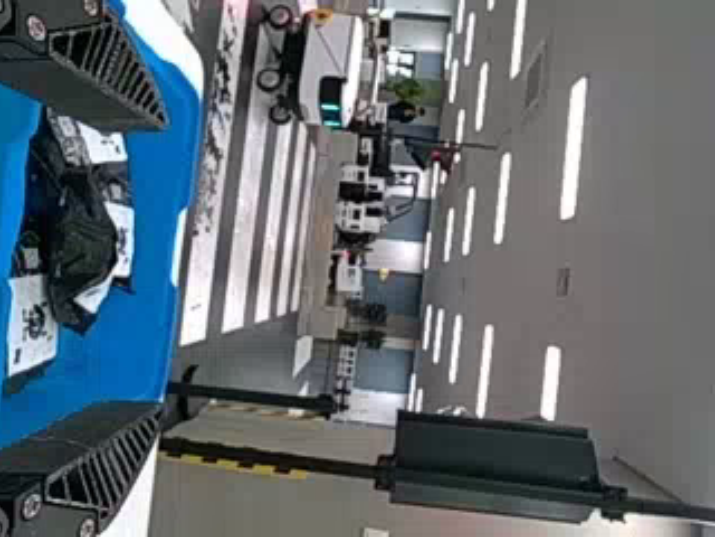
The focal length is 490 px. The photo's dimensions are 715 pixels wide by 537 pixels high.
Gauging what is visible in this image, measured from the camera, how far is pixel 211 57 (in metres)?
2.629

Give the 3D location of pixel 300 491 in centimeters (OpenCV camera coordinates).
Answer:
(-28.9, 112.3, 242.6)

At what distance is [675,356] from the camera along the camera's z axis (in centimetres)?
273.7

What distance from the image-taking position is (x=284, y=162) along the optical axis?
4800 millimetres

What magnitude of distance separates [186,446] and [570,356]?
3358 mm

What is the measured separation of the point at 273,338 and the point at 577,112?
12.245ft

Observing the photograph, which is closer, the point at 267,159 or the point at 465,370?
the point at 267,159

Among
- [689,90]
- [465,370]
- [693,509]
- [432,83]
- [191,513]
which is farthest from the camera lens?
[432,83]

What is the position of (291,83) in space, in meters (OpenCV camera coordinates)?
(-0.504, -1.404, 3.650)

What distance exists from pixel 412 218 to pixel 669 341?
28.173 feet

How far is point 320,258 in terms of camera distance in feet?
25.073

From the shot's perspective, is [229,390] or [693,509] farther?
[229,390]

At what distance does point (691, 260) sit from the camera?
2.715m

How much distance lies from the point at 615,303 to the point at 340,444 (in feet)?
7.158

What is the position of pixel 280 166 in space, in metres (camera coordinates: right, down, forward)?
(-0.740, -0.974, 4.601)

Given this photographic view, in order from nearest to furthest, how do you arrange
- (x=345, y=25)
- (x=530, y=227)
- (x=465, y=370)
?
(x=345, y=25) → (x=530, y=227) → (x=465, y=370)

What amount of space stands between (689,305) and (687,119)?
1.123 meters

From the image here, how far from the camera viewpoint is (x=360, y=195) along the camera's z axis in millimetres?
9746

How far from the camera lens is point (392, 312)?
37.174 ft

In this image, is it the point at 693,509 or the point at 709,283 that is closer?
the point at 693,509

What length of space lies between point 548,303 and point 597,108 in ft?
5.888

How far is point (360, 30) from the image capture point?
12.093 feet

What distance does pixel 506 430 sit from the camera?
70.38 inches
